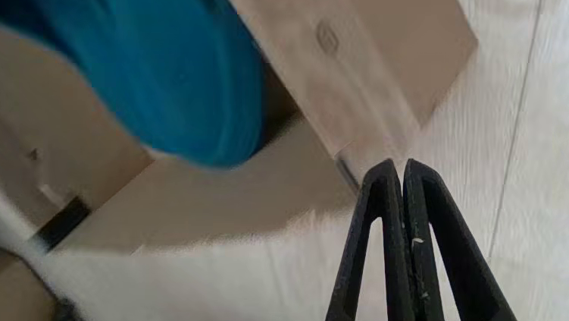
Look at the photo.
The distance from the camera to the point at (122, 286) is 743 mm.
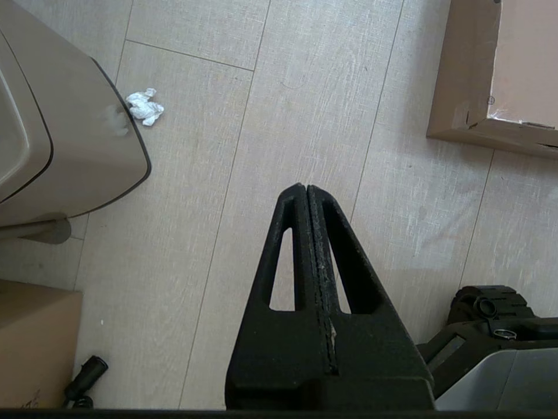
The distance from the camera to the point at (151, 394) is 620 mm.
